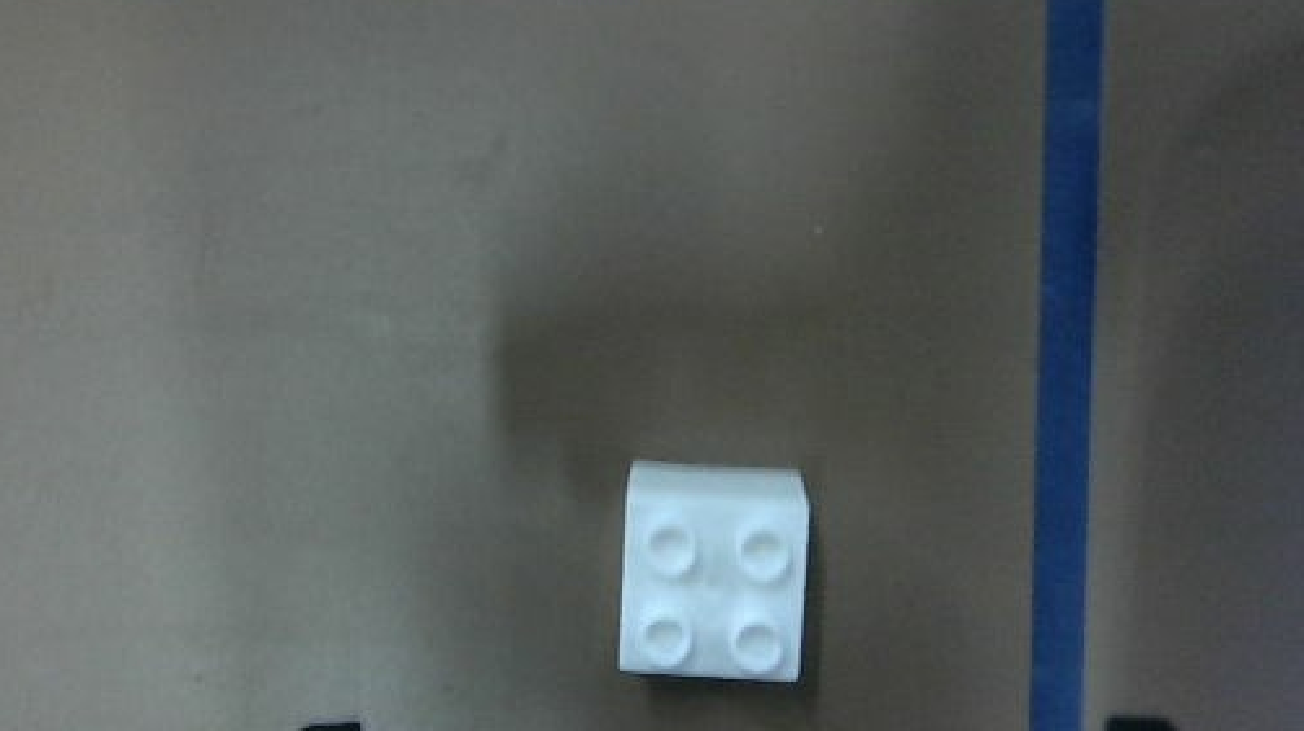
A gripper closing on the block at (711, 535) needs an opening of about 3.2 cm.
